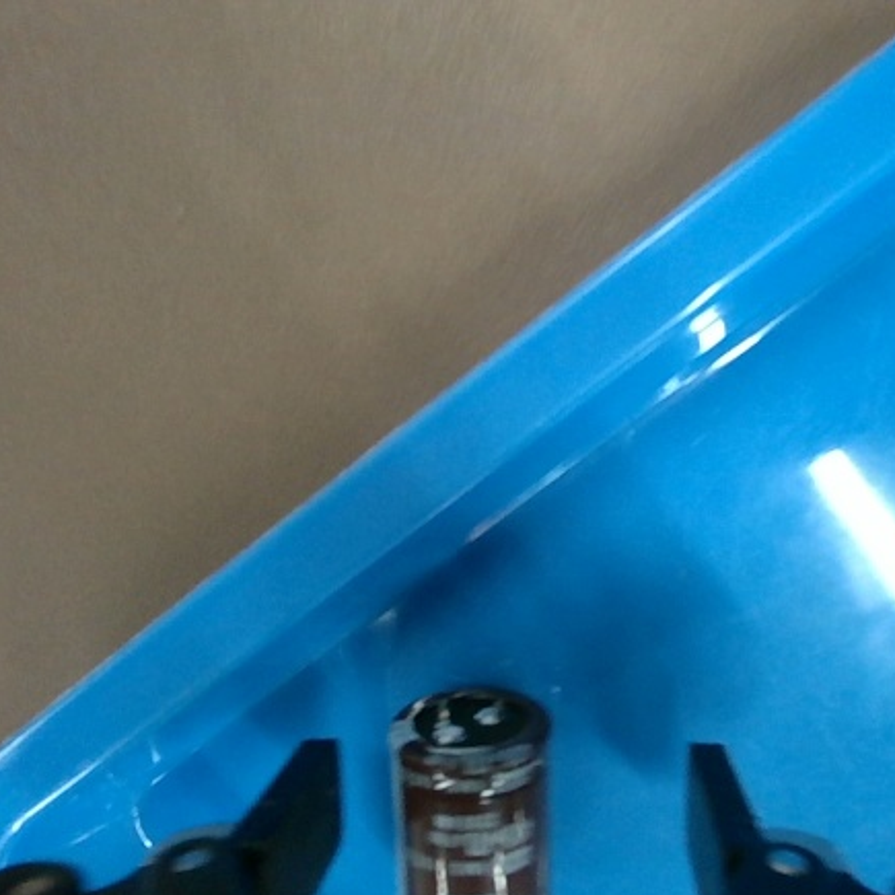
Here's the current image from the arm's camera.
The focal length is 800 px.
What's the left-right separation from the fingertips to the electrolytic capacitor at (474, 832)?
4 millimetres left.
